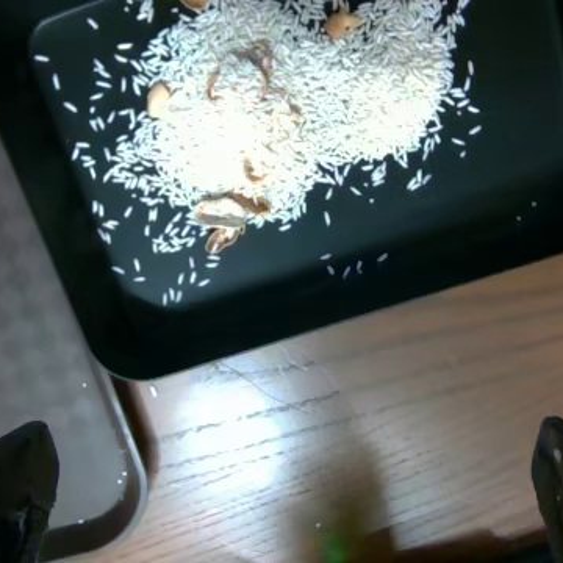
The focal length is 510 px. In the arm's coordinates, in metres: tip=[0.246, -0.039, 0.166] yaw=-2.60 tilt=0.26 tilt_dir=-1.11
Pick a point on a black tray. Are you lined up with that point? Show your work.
Black tray: at (513, 205)
Going straight down, the gripper lands at: (280, 288)
Gap right in the image ≈ 0.120 m
Gap up in the image ≈ 0.043 m
Image right, in the arm's axes = (cos(yaw), sin(yaw)) = (cos(-2.60), sin(-2.60)) = (-0.857, -0.516)
Image up, in the arm's axes = (-sin(yaw), cos(yaw)) = (0.516, -0.857)
Move = gap right × image right + gap up × image up = 0.120 × (-0.857, -0.516) + 0.043 × (0.516, -0.857) = (-0.081, -0.099) m
New position = tip + move = (0.246, -0.039) + (-0.081, -0.099) = (0.165, -0.138) m
Distance to move = √((-0.081)² + (-0.099)²) = 0.128 m
Lined up (within 0.02 m)? 0.128 ≥ 0.02, so no
